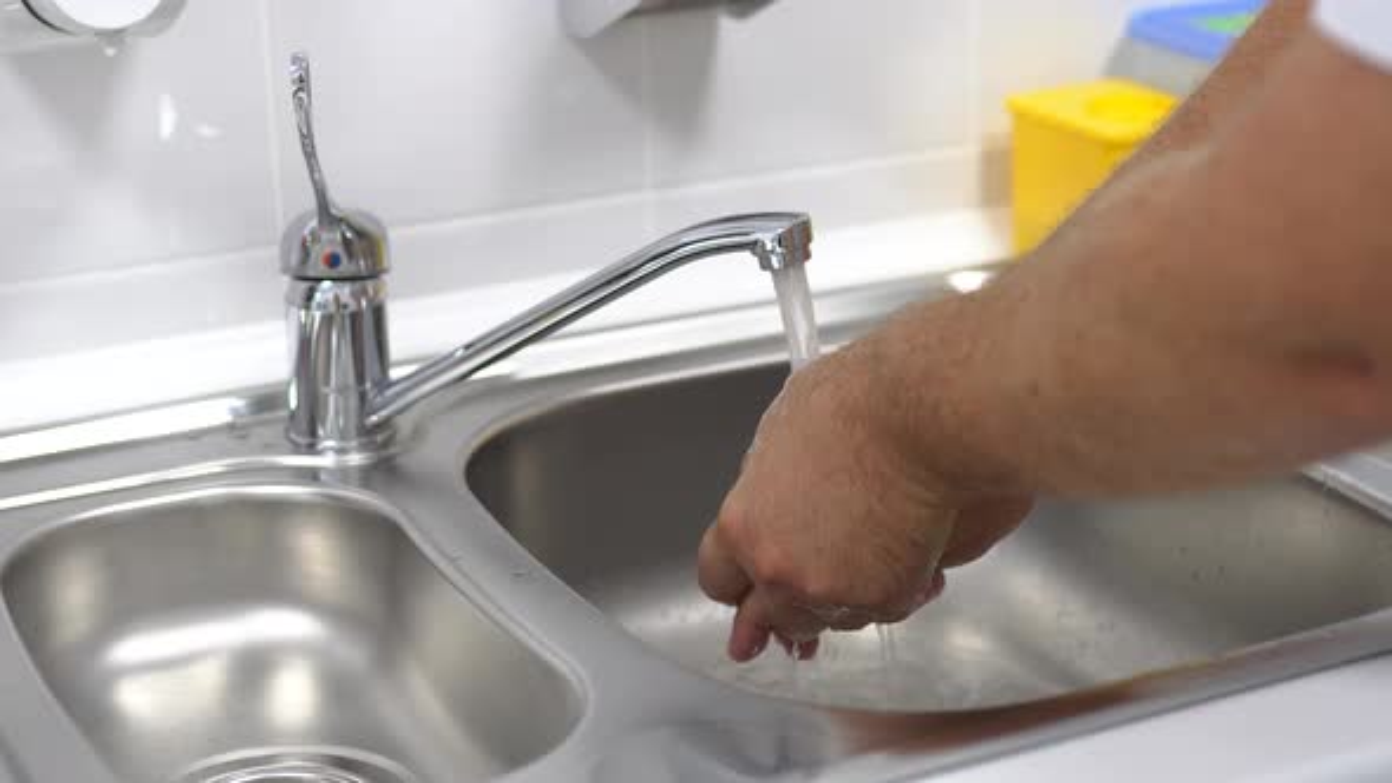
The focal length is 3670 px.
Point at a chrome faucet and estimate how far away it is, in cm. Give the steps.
Location: (357, 305)
Edge pixels: (291, 329), (810, 239)
Apparent size = √((810 − 291)² + (329 − 239)²) = 527 px
Real size ≈ 23.5 cm
Distance from the camera = focal length × real size / apparent size = 3670 × 23.5 / 527 = 163.7 cm
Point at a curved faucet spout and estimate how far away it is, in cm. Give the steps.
Location: (595, 293)
Edge pixels: (369, 402), (808, 218)
Apparent size = √((808 − 369)² + (402 − 218)²) = 476 px
Real size ≈ 20.7 cm
Distance from the camera = focal length × real size / apparent size = 3670 × 20.7 / 476 = 159.6 cm
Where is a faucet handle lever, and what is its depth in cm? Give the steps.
Location: (326, 222)
Edge pixels: (291, 57), (343, 279)
Apparent size = √((343 − 291)² + (279 − 57)²) = 228 px
Real size ≈ 10.1 cm
Distance from the camera = focal length × real size / apparent size = 3670 × 10.1 / 228 = 162.6 cm
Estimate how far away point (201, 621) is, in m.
1.65
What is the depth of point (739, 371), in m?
1.78
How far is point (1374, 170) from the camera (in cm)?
113.7
